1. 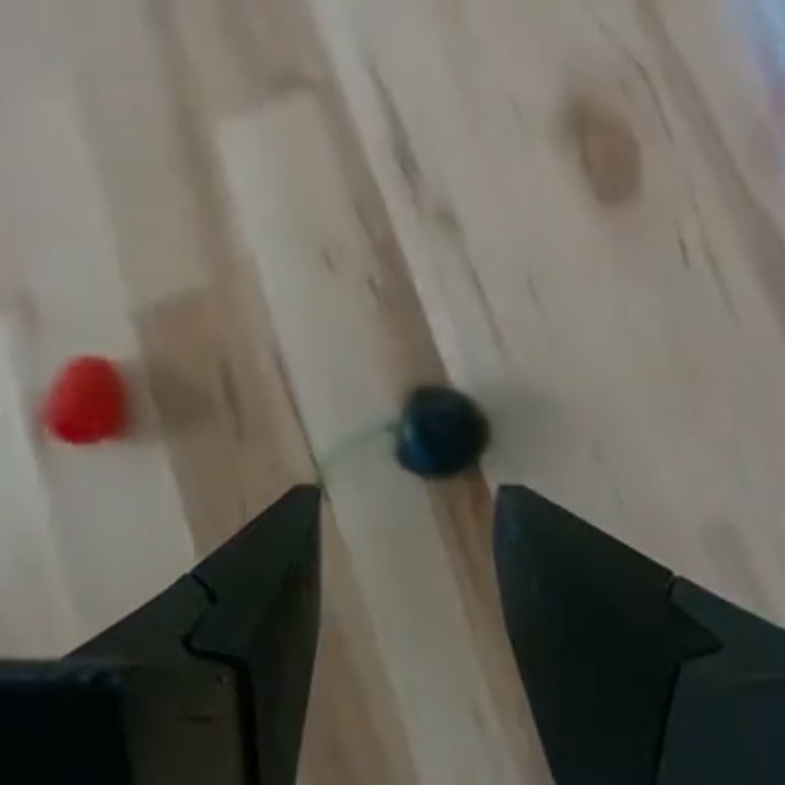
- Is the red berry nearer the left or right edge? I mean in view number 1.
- Left
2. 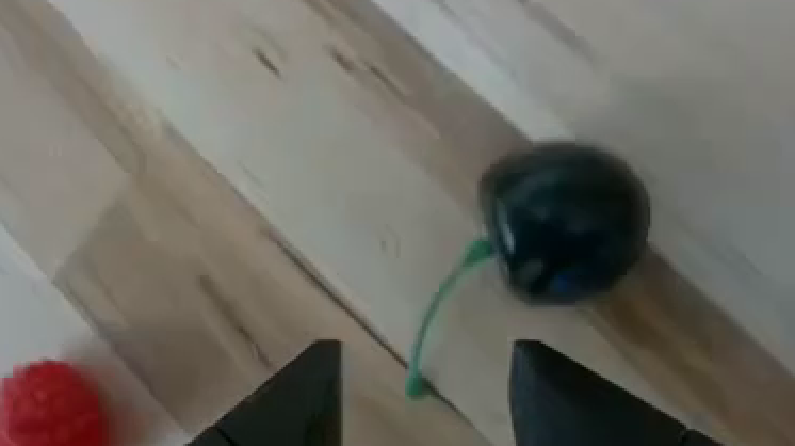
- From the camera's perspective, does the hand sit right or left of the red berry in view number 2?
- Right
